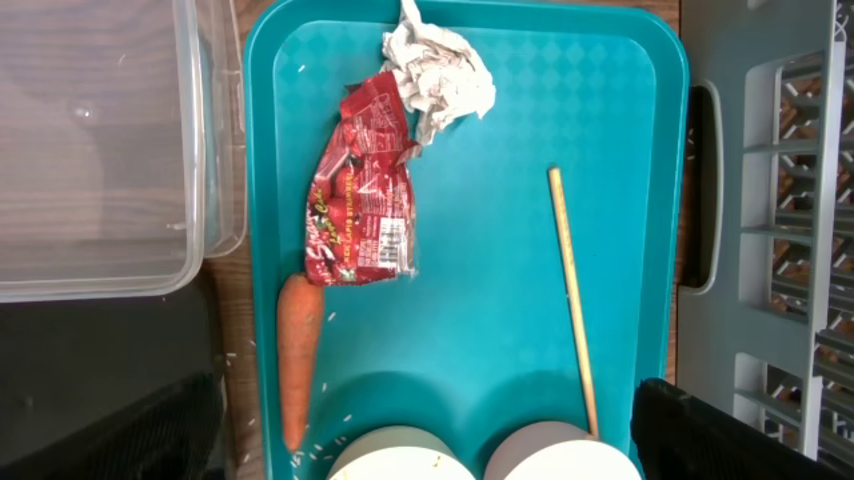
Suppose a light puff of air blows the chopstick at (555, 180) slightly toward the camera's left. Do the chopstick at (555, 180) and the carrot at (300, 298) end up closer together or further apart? closer together
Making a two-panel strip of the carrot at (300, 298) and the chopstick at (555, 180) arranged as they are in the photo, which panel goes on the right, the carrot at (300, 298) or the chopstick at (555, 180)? the chopstick
